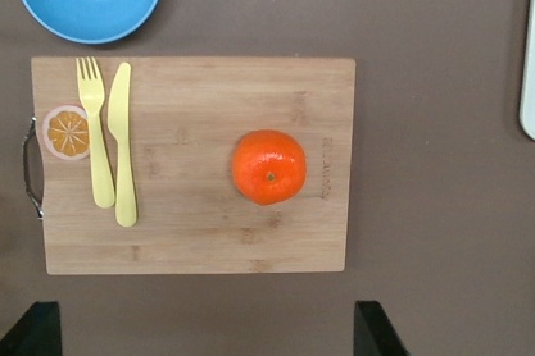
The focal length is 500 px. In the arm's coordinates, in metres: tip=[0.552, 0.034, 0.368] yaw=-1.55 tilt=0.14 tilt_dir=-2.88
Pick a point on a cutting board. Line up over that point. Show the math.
Cutting board: at (194, 105)
Going straight down, the gripper lands at: (218, 107)
Gap right in the image ≈ -0.025 m
Gap up in the image ≈ 0.003 m
Image right, in the arm's axes = (cos(yaw), sin(yaw)) = (cos(-1.55), sin(-1.55)) = (0.021, -1.000)
Image up, in the arm's axes = (-sin(yaw), cos(yaw)) = (1.000, 0.021)
Move = gap right · image right + gap up · image up = -0.025 · (0.021, -1.000) + 0.003 · (1.000, 0.021) = (0.002, 0.025) m
Target = tip + move = (0.552, 0.034) + (0.002, 0.025) = (0.554, 0.059) m
Length of the move = √(0.002² + 0.025²) = 0.025 m
Lined up before moving (within 0.02 m)? 0.025 ≥ 0.02, so no
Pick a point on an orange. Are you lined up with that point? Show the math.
Orange: at (268, 164)
Going straight down, the gripper lands at: (218, 107)
Gap right in the image ≈ 0.047 m
Gap up in the image ≈ -0.046 m
Image right, in the arm's axes = (cos(yaw), sin(yaw)) = (cos(-1.55), sin(-1.55)) = (0.021, -1.000)
Image up, in the arm's axes = (-sin(yaw), cos(yaw)) = (1.000, 0.021)
Move = gap right · image right + gap up · image up = 0.047 · (0.021, -1.000) + (-0.046) · (1.000, 0.021) = (-0.045, -0.048) m
Target = tip + move = (0.552, 0.034) + (-0.045, -0.048) = (0.507, -0.014) m
Length of the move = √((-0.045)² + (-0.048)²) = 0.066 m
Lined up (within 0.02 m)? 0.066 ≥ 0.02, so no
